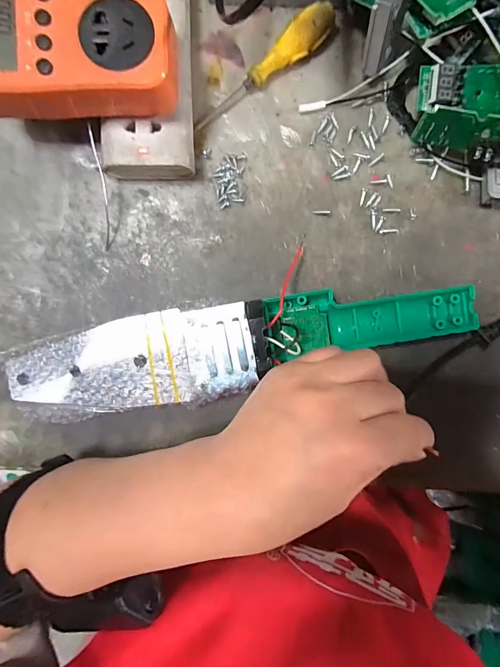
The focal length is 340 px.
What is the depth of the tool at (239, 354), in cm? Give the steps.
Edges: (8, 381), (479, 318)
True size parallel to the image plane: about 33.0 cm
Size in pixels = sqrt((479 - 8)^2 + (381 - 318)^2) = 475 px
Depth = focal length * true size / size in pixels = 340 * 33.0 / 475 = 23.6 cm
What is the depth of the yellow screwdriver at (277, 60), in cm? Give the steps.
Edges: (197, 131), (328, 0)
True size parallel to the image plane: about 14.0 cm
Size in pixels = sqrt((328 - 197)^2 + (131 - 0)^2) = 185 px
Depth = focal length * true size / size in pixels = 340 * 14.0 / 185 = 25.7 cm
